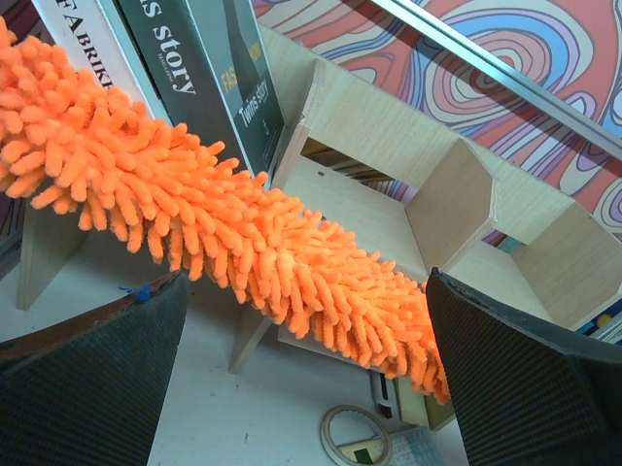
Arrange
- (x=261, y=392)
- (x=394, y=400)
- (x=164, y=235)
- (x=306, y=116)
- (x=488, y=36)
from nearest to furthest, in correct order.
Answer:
(x=164, y=235), (x=306, y=116), (x=261, y=392), (x=394, y=400), (x=488, y=36)

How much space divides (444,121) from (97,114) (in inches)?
27.28

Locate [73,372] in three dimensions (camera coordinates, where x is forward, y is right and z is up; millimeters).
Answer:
(78, -49, -29)

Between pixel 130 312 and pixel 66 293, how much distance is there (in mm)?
444

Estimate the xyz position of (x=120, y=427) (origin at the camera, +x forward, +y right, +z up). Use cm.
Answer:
(9.6, -4.9, -5.0)

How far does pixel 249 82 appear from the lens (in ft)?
1.02

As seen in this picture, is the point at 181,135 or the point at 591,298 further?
the point at 591,298

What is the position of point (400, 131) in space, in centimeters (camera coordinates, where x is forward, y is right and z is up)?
(43.6, 10.3, 11.6)

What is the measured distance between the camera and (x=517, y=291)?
0.47m

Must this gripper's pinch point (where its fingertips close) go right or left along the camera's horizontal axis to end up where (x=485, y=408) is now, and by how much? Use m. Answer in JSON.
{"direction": "right", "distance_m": 0.048}

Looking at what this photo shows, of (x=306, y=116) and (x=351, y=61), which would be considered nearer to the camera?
(x=306, y=116)

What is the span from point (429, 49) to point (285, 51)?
1.318ft

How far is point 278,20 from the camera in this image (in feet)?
2.13

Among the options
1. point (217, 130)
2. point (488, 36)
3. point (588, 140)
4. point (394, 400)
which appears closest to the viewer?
point (217, 130)

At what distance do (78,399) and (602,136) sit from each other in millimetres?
895

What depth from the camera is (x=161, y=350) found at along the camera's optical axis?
12.3cm

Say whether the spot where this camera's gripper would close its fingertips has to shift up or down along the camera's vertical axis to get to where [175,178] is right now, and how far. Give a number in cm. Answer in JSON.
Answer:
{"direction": "up", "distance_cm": 4.7}

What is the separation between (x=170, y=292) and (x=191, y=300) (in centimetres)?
43.8

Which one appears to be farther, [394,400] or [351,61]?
[351,61]

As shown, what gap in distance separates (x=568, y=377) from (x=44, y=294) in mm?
529

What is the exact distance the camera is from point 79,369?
0.08 m

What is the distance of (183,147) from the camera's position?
215 millimetres

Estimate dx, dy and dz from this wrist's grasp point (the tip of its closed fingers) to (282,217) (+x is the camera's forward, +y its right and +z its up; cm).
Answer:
(8.7, -1.6, 2.7)

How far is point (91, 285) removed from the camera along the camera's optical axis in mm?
487

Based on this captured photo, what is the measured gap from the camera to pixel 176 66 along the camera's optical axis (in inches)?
9.07

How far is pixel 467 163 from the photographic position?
409 mm

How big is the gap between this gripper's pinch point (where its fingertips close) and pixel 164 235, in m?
0.10
